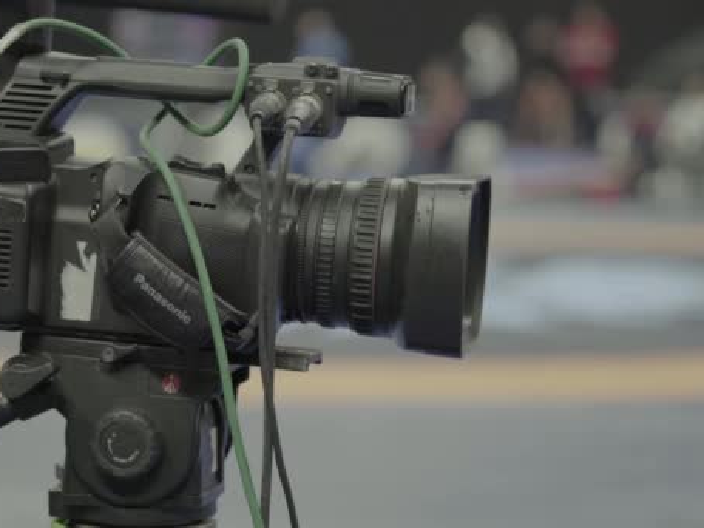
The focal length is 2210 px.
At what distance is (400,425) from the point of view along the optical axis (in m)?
5.30

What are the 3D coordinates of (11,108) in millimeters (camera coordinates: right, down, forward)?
(-365, -166, 2363)

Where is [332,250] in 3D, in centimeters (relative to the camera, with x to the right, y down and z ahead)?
(-2, -1, 226)

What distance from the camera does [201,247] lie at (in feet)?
7.33

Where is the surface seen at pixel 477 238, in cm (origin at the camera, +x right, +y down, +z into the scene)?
(13, -3, 235)

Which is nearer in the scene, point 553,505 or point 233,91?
point 233,91

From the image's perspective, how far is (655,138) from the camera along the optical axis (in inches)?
605

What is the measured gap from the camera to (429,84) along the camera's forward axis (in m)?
16.5

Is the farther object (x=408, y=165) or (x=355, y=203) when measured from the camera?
(x=408, y=165)

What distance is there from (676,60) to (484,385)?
1203 cm

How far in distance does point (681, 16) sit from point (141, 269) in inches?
638

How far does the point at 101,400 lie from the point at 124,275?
18cm

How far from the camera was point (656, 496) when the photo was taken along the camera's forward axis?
14.9 feet

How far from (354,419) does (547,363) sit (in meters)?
1.24

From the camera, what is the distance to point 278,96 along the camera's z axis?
222 centimetres

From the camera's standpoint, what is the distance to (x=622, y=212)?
13538 millimetres

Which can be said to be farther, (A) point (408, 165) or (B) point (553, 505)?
(A) point (408, 165)

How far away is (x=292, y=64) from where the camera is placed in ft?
7.48

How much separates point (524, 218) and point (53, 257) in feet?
34.7

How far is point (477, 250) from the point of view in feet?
7.74

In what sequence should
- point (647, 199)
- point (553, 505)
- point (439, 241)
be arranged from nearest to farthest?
1. point (439, 241)
2. point (553, 505)
3. point (647, 199)

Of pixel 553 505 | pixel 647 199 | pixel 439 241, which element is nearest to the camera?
pixel 439 241

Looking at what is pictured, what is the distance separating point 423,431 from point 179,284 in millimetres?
3082
